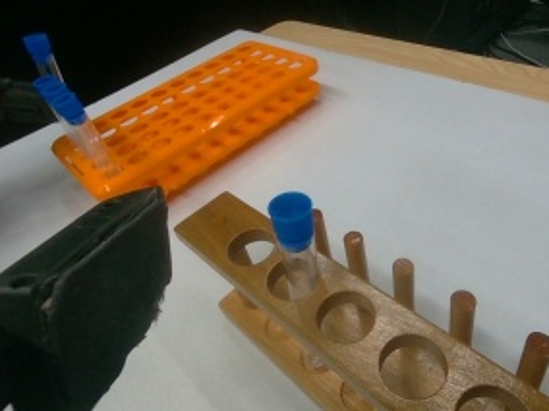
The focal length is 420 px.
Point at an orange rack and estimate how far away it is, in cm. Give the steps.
Location: (173, 134)
Edges: (82, 185), (313, 60)
Apparent size = sqrt((313 - 82)**2 + (185 - 60)**2) = 263 px
Real size ~ 23.9 cm
Depth = focal length * real size / apparent size = 420 * 23.9 / 263 = 38.2 cm
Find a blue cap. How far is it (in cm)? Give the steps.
Location: (288, 207)
Edges: (290, 191), (290, 249)
Apparent size = 249 - 191 = 58 px
Real size ~ 2.2 cm
Depth = focal length * real size / apparent size = 420 * 2.2 / 58 = 15.9 cm
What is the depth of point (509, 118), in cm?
37.9
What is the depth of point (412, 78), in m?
0.46
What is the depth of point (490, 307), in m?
0.24
